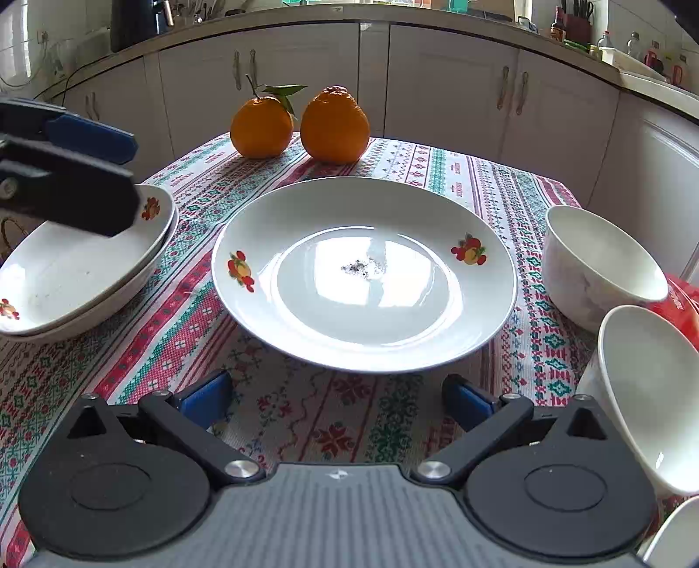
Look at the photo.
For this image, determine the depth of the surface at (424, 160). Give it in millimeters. 386 mm
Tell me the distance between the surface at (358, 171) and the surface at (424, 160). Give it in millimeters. 105 mm
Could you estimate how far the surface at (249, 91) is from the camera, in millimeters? 893 mm
